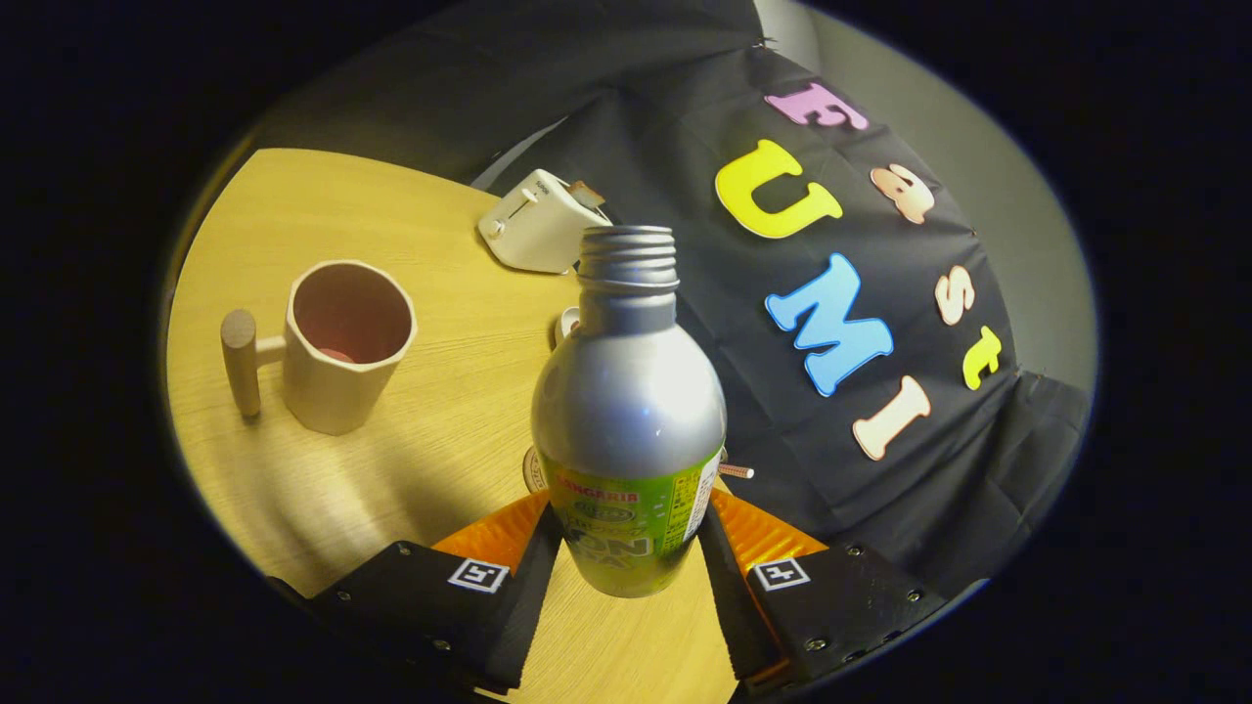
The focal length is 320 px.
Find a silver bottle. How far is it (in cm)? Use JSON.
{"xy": [627, 411], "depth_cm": 8.0}
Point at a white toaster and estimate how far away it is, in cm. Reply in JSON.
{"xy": [539, 220], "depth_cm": 45.8}
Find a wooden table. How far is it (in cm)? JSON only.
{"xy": [390, 226], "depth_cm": 35.4}
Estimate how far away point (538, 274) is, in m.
0.614
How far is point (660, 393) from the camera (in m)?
0.082
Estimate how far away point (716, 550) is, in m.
0.095
